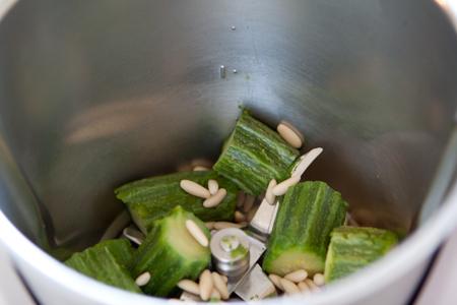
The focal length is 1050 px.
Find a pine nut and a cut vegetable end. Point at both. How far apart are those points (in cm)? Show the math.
Pine nut: at (227, 225), depth ≈ 45.7 cm
Cut vegetable end: at (297, 263), depth ≈ 42.1 cm
Difference across the image ≈ 3.0 cm
Depth difference = 45.7 − 42.1 = 3.6 cm
Distance = √(difference across the image² + depth difference²) = √(3.0² + 3.6²) = 4.7 cm
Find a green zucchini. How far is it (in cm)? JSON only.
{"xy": [172, 196], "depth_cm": 45.3}
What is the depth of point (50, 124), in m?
0.431
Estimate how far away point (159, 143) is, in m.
0.473
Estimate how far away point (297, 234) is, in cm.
41.4
